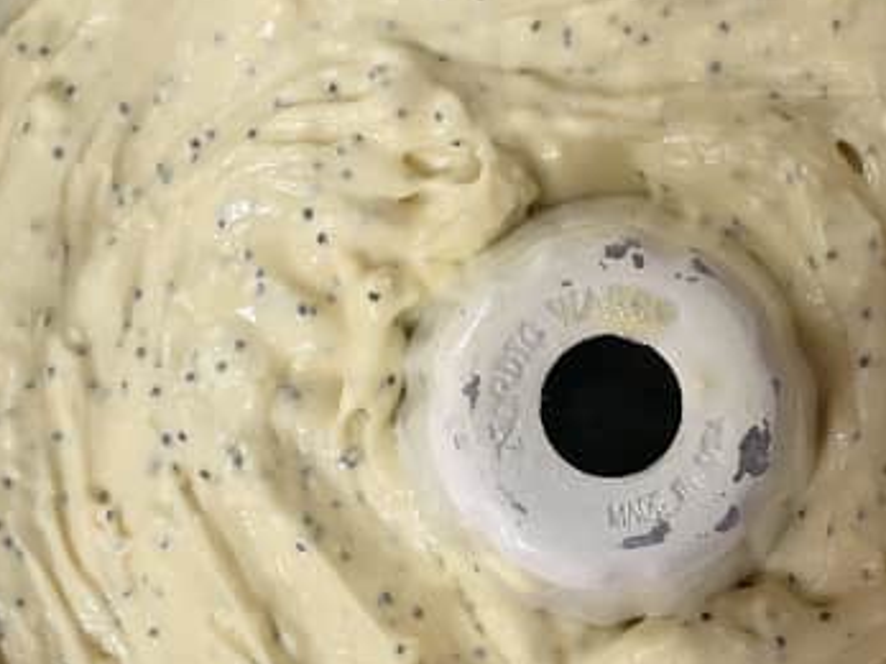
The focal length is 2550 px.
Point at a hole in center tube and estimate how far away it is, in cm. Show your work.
Position in the image: (611, 407)
Edges: (540, 412), (680, 399)
Size in pixels = √((680 − 540)² + (412 − 399)²) = 141 px
Real size ≈ 2.1 cm
Depth = focal length × real size / size in pixels = 2550 × 2.1 / 141 = 38.0 cm
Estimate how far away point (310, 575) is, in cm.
36.2
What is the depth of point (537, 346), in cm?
35.6
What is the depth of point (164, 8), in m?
0.37
